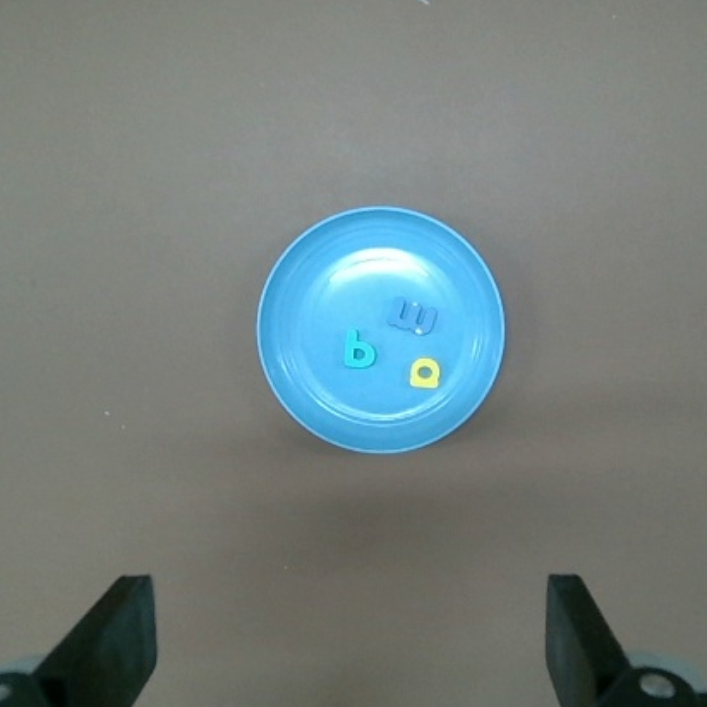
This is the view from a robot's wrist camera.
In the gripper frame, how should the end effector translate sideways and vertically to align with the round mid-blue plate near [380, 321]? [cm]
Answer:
0.3cm left and 4.2cm up
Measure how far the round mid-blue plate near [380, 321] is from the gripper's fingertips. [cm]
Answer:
39.3cm
